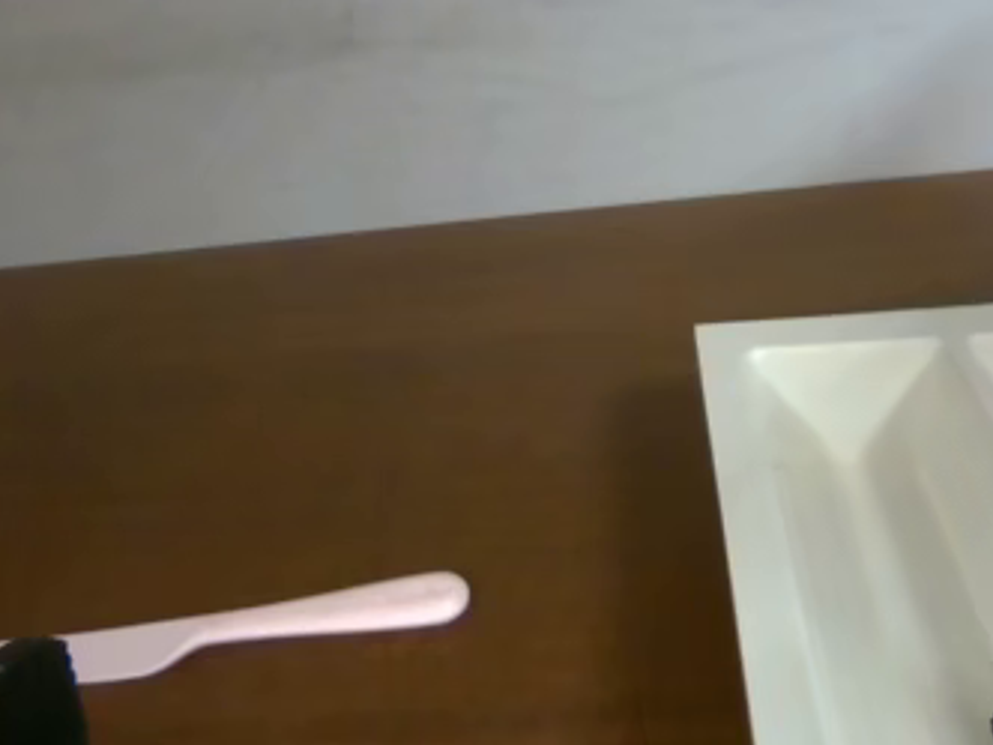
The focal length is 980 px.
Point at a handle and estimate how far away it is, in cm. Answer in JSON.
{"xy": [408, 602], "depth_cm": 33.1}
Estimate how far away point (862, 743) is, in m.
0.27
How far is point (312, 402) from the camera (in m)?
0.45
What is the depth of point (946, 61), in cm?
56.1
